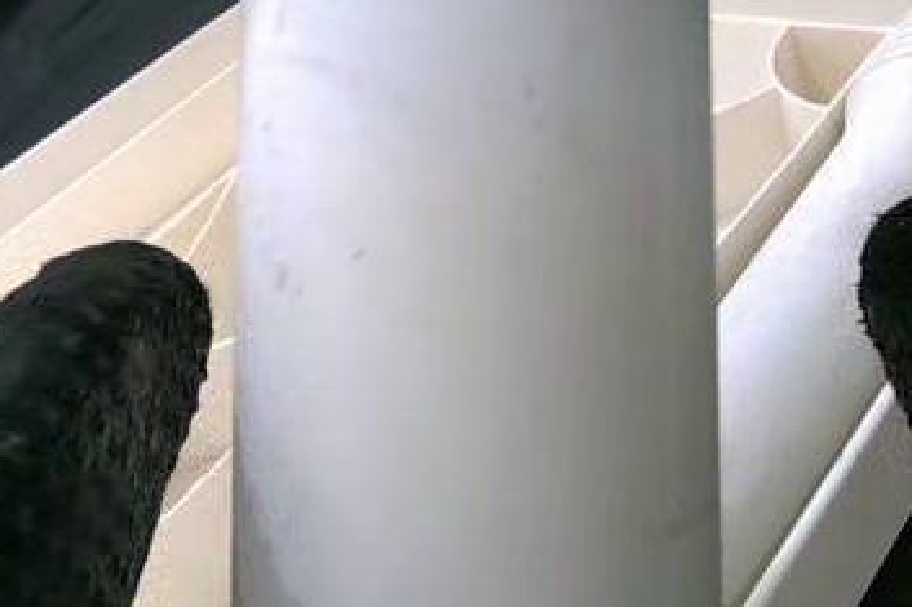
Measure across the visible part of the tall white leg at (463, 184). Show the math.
Physical size: about 3.6 cm
Edges: (241, 184), (709, 184)
Apparent size = 709 - 241 = 468 px
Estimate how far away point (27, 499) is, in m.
0.066
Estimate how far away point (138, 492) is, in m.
0.081
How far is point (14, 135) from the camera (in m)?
0.516
